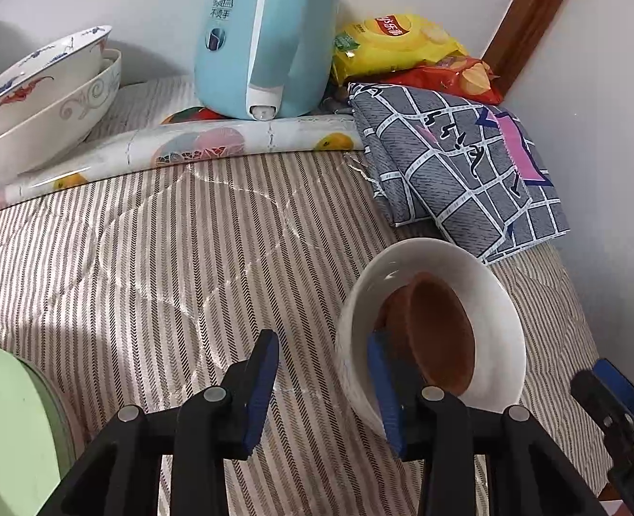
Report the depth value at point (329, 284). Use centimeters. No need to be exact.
21
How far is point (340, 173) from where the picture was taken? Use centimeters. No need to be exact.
26
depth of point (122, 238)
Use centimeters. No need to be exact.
19
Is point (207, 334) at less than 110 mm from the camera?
Nope
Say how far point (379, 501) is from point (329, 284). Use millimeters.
155
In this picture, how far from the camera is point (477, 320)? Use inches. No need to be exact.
7
